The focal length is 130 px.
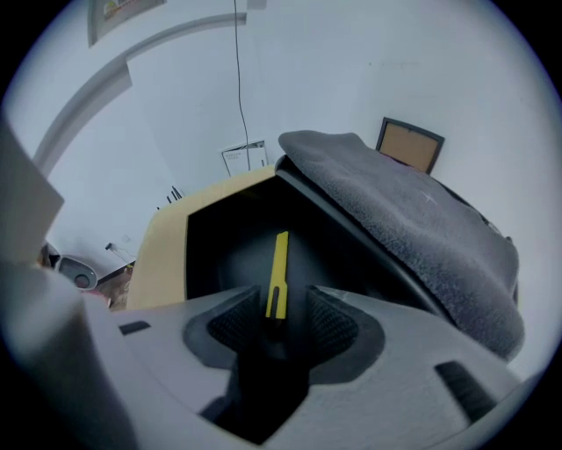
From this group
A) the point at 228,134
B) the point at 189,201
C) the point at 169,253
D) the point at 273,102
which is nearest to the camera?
the point at 169,253

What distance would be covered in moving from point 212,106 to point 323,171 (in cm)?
84.4

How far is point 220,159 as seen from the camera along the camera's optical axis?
76.2 cm

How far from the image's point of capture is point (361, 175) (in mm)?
92

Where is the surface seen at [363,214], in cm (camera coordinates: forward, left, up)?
(7.3, -5.0, 0.5)

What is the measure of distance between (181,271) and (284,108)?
0.792m

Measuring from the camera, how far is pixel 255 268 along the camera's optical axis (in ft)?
0.447

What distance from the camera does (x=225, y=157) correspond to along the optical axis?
75.9cm

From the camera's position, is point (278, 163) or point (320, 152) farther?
point (278, 163)

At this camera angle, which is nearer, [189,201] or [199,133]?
[189,201]

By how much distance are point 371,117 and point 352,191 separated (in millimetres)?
353

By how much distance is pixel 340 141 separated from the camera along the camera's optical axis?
0.139 metres

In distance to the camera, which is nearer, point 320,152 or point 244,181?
point 320,152

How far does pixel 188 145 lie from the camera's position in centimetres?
62.4

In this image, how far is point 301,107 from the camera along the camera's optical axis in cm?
46.0

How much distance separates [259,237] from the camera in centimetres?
16.0

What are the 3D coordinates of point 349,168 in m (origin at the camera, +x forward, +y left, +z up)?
(0.099, -0.056, 0.045)

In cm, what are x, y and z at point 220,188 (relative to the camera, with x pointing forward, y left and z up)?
(27.4, 13.4, 7.5)

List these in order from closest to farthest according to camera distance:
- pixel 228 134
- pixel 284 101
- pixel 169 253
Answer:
pixel 169 253
pixel 284 101
pixel 228 134

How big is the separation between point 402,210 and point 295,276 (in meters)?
0.106

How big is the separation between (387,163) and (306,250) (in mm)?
128

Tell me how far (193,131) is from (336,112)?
74.3 cm

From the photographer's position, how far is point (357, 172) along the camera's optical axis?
94 millimetres
